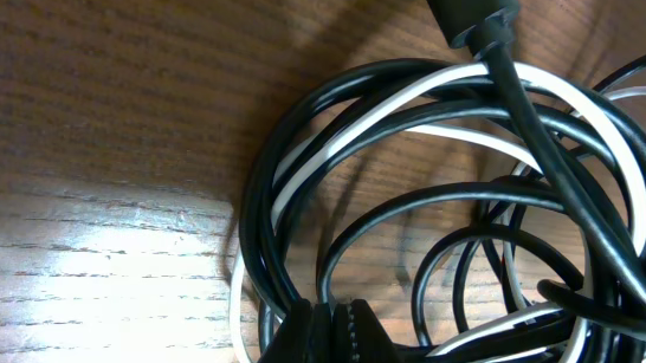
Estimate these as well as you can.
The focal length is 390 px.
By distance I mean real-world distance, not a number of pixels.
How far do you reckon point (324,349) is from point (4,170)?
roughly 7.4 cm
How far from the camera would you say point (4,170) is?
roughly 7.8 cm
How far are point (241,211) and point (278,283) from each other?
roughly 2.2 cm
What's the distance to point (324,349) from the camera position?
roughly 7.8 cm
